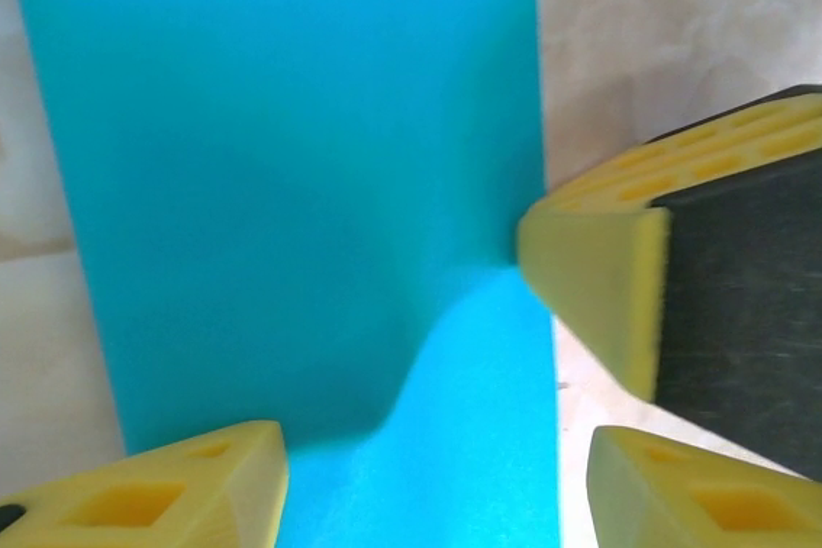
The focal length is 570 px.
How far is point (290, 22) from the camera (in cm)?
9.1
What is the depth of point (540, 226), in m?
0.113
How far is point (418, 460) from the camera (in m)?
0.123
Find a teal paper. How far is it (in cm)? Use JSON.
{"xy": [289, 79], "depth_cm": 9.3}
